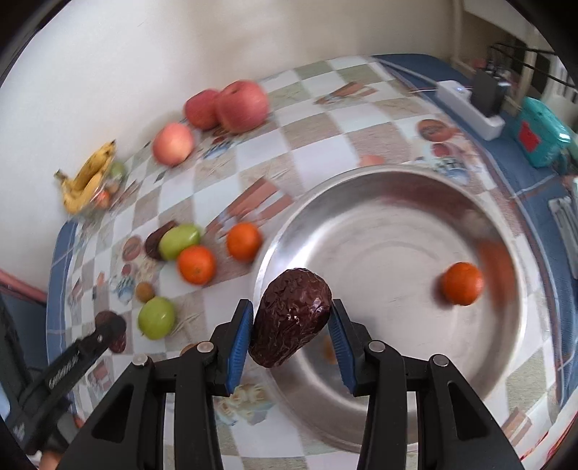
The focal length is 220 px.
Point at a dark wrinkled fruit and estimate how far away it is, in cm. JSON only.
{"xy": [296, 302], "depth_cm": 10.4}
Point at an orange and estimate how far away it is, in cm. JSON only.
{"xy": [195, 261], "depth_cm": 19.5}
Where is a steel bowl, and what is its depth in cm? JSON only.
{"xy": [380, 232], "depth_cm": 18.9}
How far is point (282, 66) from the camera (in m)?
0.331
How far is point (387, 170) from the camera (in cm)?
17.4
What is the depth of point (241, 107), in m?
0.248
